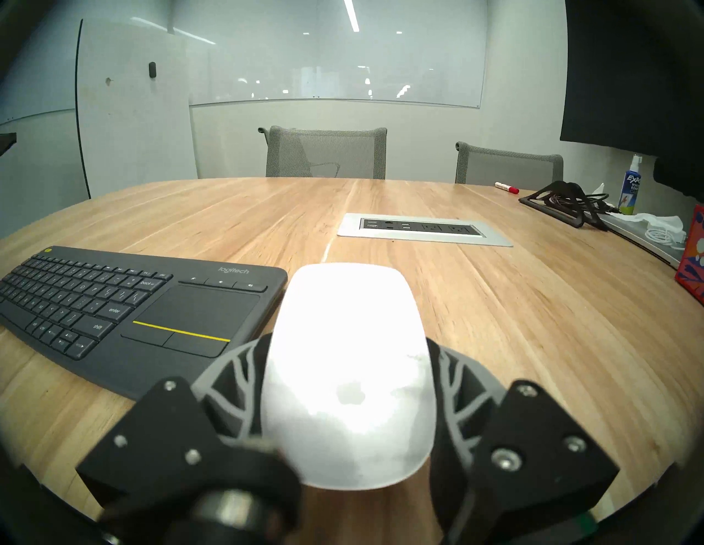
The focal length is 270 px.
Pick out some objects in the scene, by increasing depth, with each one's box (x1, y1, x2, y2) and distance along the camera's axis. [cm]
black keyboard: [0, 247, 287, 398], 17.9 cm
black cable: [548, 193, 618, 213], 55.7 cm
gray mesh chair: [455, 141, 563, 190], 96.3 cm
gray mesh chair: [258, 126, 387, 179], 101.1 cm
whiteboard: [77, 19, 197, 197], 176.9 cm
whiteboard: [173, 0, 487, 107], 211.6 cm

